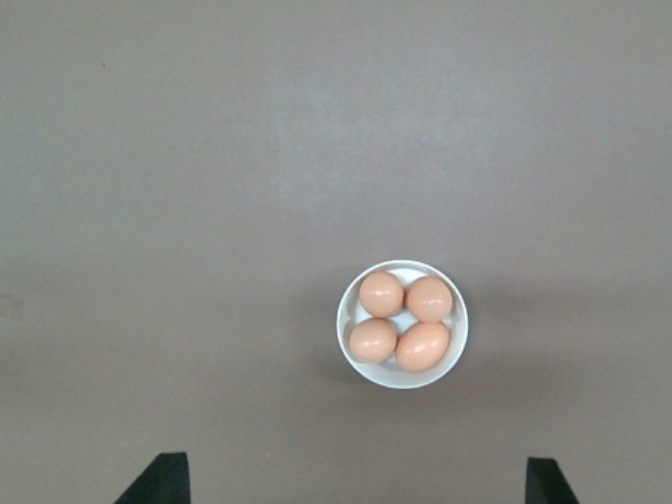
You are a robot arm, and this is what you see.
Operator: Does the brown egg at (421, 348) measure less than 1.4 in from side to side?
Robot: No
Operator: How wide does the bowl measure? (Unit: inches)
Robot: Looks like 4.7 in.
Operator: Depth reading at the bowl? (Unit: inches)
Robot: 20.8 in, roughly.
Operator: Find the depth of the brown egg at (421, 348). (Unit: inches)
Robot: Around 20.4 in.
